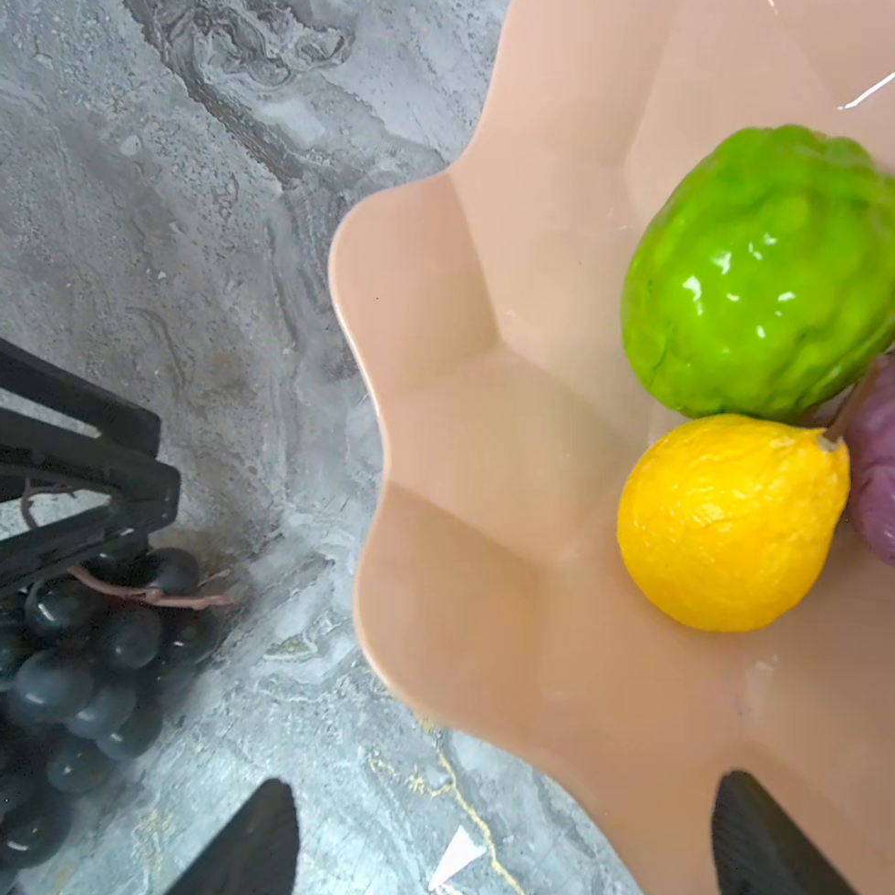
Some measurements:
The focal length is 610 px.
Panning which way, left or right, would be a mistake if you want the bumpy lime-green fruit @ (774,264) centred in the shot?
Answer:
left
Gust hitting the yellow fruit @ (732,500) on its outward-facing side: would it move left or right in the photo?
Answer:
left
